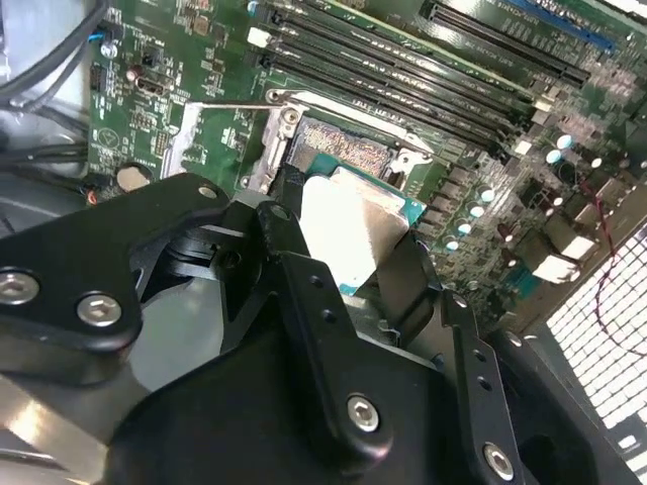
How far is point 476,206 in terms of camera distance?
24.8 cm

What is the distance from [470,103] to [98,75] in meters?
0.201

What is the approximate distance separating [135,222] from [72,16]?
0.650 ft

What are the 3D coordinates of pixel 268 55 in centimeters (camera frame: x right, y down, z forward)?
(-2.6, -9.1, 19.7)

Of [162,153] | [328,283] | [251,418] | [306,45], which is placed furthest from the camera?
[162,153]

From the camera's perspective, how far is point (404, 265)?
0.465 ft

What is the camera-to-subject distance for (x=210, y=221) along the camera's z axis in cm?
10.0

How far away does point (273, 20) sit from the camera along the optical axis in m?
0.185

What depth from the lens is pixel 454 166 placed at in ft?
0.777

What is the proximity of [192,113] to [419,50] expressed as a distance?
0.116 metres

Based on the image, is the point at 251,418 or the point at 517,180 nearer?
the point at 251,418

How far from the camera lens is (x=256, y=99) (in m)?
0.221

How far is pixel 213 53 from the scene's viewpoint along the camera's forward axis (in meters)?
0.207

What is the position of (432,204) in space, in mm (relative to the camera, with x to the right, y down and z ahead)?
(69, -23, 250)

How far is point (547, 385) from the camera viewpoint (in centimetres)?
9.9

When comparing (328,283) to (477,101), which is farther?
(477,101)

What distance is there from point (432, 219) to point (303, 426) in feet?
0.692

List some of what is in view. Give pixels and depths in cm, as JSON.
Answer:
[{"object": "cpu", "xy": [354, 227], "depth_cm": 14.6}]
